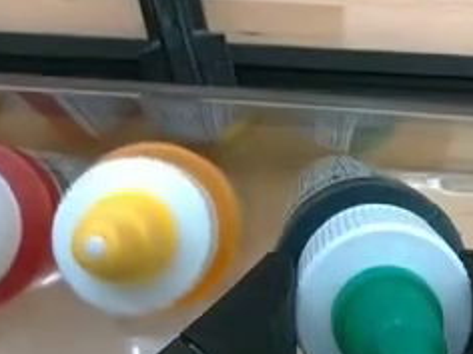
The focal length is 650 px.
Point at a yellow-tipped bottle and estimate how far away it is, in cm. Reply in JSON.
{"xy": [145, 237], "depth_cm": 10.3}
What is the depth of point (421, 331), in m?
0.081
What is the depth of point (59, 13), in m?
0.206
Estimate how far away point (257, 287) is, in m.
0.090
